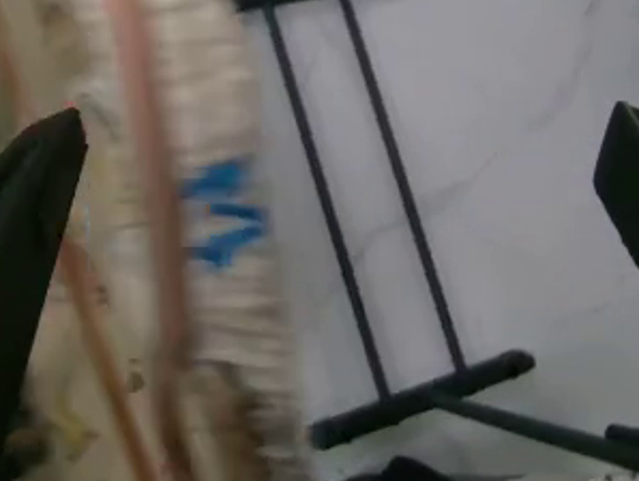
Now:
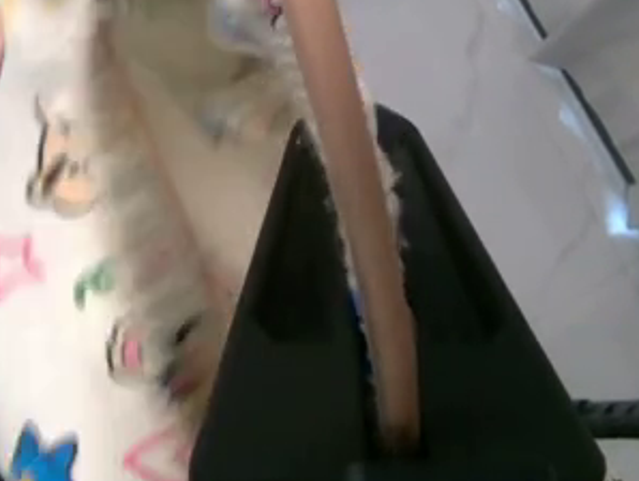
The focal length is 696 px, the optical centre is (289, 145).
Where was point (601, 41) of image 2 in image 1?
out of view
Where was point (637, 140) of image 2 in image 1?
out of view
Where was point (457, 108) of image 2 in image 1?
[564, 73]
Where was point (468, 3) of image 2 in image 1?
out of view
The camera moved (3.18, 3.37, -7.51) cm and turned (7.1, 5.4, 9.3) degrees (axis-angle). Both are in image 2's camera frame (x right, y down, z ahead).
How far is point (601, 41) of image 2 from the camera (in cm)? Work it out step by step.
Same point in image 1: out of view, so can't triangulate
Depth ≈ 150.2 cm
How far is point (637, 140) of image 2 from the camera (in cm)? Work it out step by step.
Same point in image 1: out of view, so can't triangulate
Depth ≈ 150.8 cm
